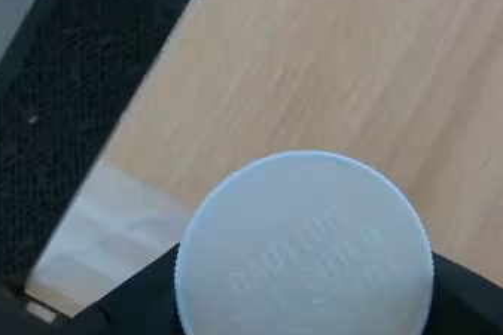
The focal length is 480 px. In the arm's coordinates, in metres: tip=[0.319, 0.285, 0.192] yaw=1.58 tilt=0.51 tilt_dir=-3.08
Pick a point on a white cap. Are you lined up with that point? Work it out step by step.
White cap: pixel (304, 277)
Going straight down, the gripper lands at: (290, 264)
Gap right in the picture ≈ 0.001 m
Gap up in the picture ≈ -0.002 m
Picture right, in the arm's axes = (cos(yaw), sin(yaw)) = (cos(1.58), sin(1.58)) = (-0.009, 1.000)
Picture up, in the arm's axes = (-sin(yaw), cos(yaw)) = (-1.000, -0.009)
Move = gap right × picture right + gap up × picture up = 0.001 × (-0.009, 1.000) + (-0.002) × (-1.000, -0.009) = (0.002, 0.001) m
Target = tip + move = (0.319, 0.285) + (0.002, 0.001) = (0.321, 0.286) m
Distance to move = √(0.002² + 0.001²) = 0.002 m
Lined up (within 0.02 m)? 0.002 < 0.02, so yes
